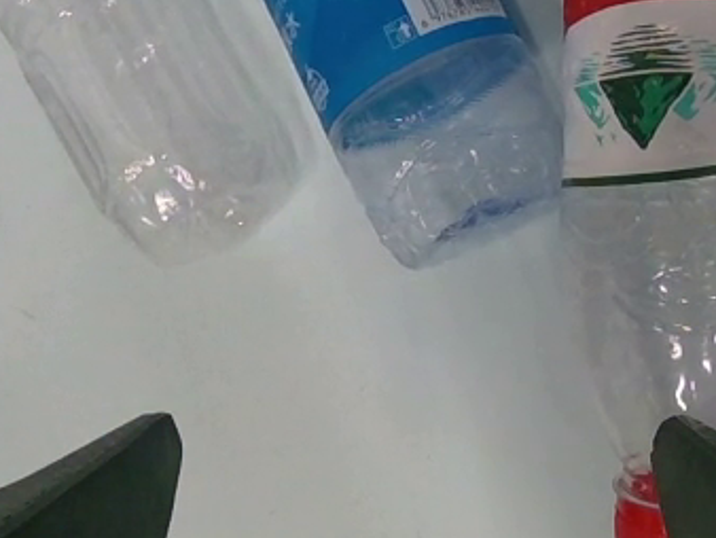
[request] Is the distance from the camera to the spot at pixel column 359, row 303 greater than the distance to the spot at pixel column 666, row 164? Yes or no?
[reply] Yes
[request] Give me the range from the camera to the spot at pixel column 632, row 102. (Unit: m) Tell me briefly.
[reply] Looks like 0.180 m.
[request] What is the depth value of the spot at pixel column 428, row 178? (Unit: m) Tell me briefly.
[reply] About 0.224 m.
[request] What's the z-distance of the spot at pixel column 350, row 68 from the camera? (Unit: m) Answer in a sentence.
[reply] The spot at pixel column 350, row 68 sits about 0.225 m away.
[request] Quick one: the spot at pixel column 539, row 244 nearer the lens than the spot at pixel column 486, row 39? Yes or no?
[reply] No
